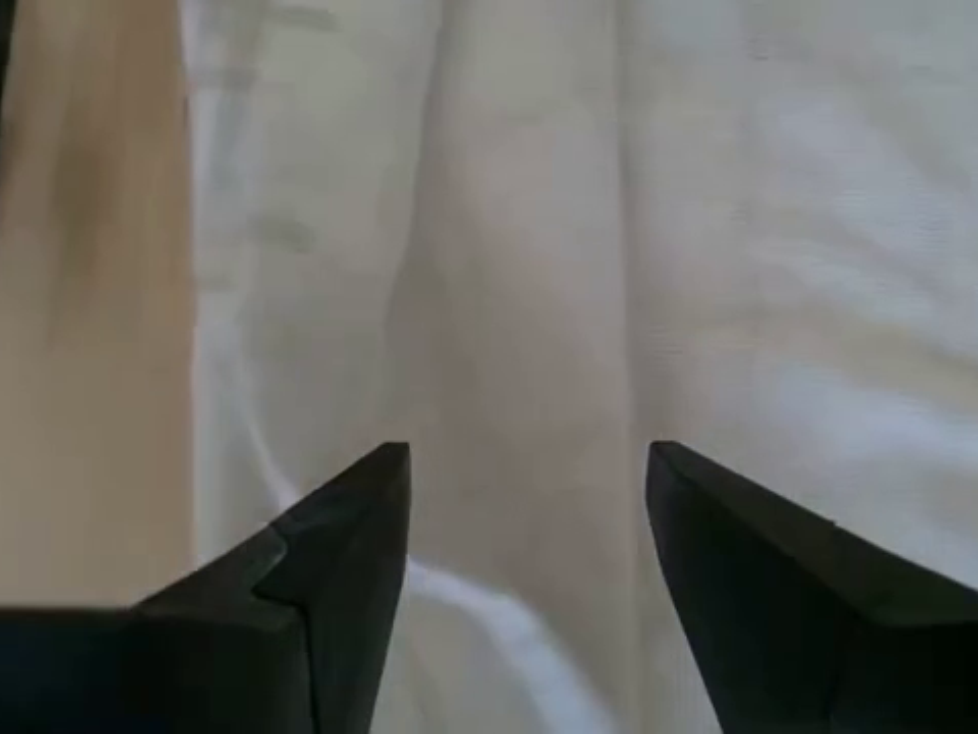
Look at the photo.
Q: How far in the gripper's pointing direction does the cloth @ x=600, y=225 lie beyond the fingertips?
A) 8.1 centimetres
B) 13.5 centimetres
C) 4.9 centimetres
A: A
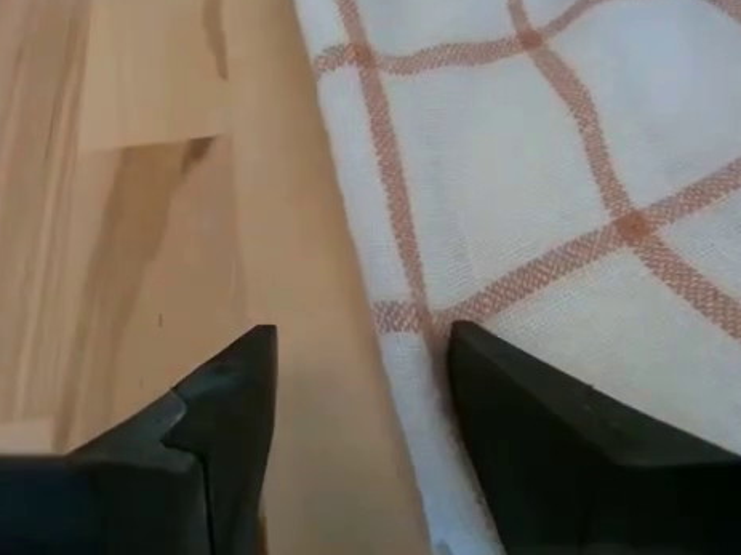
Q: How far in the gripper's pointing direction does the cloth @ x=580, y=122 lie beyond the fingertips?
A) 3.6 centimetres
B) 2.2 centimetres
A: A
